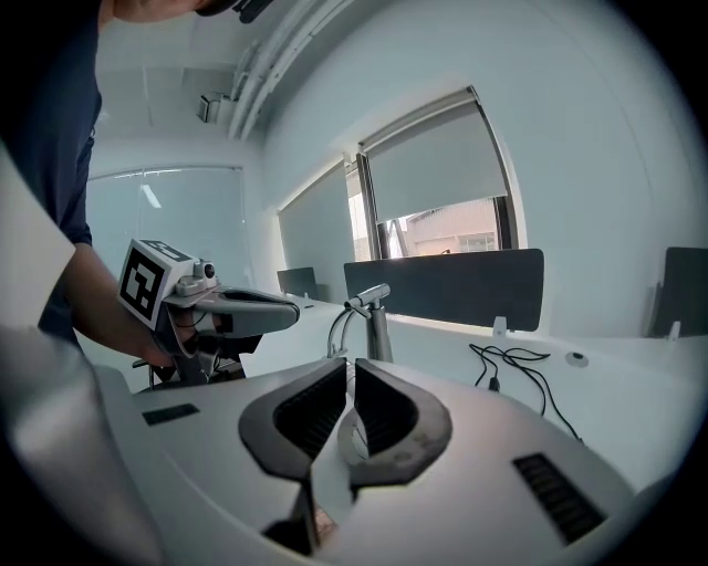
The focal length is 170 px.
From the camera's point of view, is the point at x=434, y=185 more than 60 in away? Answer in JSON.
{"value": false}
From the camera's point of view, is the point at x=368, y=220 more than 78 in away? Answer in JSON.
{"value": false}
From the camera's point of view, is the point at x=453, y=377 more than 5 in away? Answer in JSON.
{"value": true}
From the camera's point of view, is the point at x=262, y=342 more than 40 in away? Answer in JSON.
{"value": false}
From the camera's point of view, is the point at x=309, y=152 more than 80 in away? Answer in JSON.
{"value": false}
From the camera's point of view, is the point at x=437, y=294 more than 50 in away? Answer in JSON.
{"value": false}
